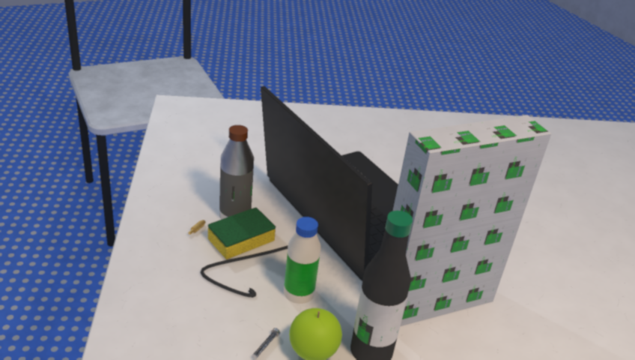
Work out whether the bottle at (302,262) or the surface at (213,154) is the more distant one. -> The surface at (213,154) sits farther back.
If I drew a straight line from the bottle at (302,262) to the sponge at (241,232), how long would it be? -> It's about 15.6 centimetres.
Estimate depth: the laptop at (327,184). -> About 101.7 centimetres from the camera.
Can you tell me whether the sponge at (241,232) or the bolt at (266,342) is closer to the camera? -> The bolt, I think.
